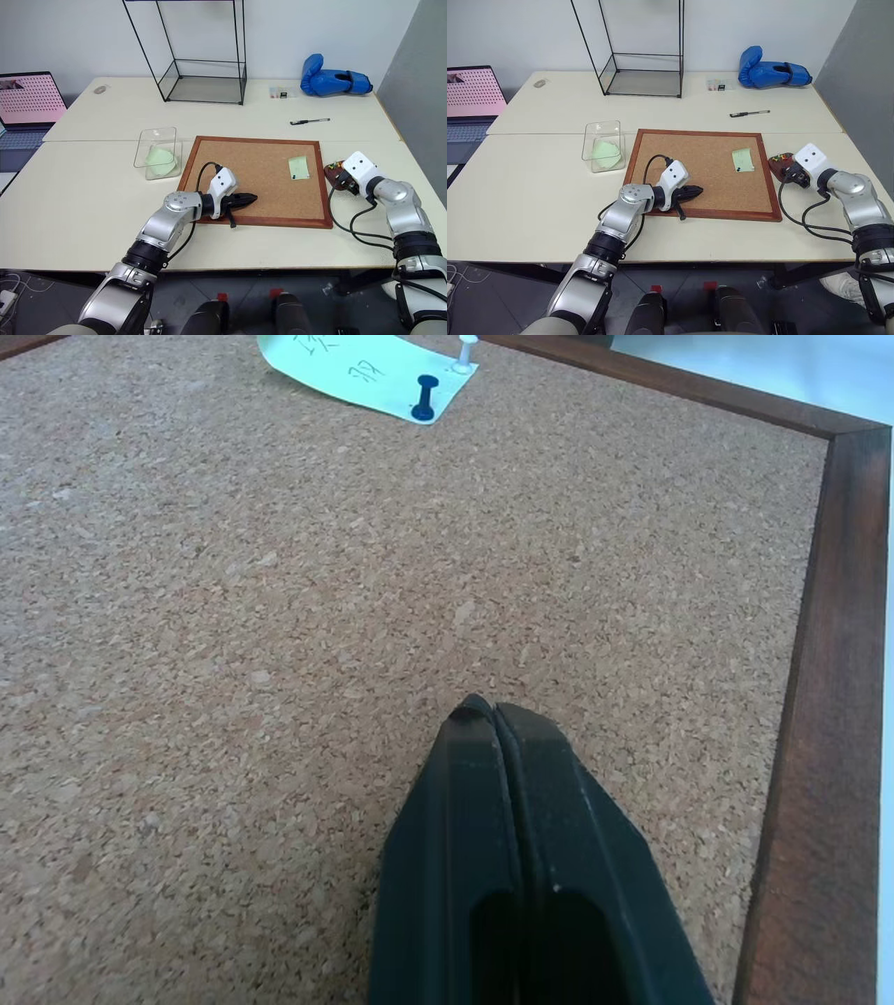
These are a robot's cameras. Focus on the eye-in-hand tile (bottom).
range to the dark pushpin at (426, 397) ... 7.1 in.
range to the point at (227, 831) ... 3.6 in.
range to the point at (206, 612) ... 4.7 in.
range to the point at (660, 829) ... 3.8 in.
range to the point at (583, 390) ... 8.0 in.
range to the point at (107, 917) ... 3.2 in.
